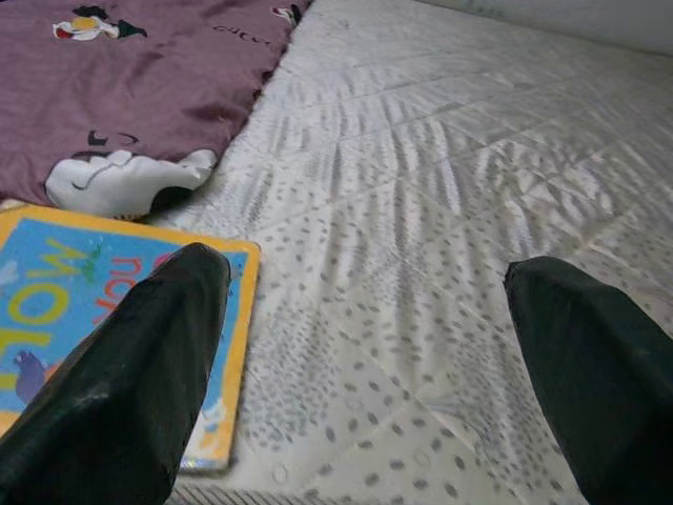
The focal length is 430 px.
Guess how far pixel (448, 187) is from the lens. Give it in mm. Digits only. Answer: 484
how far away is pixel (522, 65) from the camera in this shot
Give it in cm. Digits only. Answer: 91.5
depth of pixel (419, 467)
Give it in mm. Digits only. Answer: 246
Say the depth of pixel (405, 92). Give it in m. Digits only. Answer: 0.678
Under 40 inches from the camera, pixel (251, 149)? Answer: Yes
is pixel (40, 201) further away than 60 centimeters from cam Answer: No
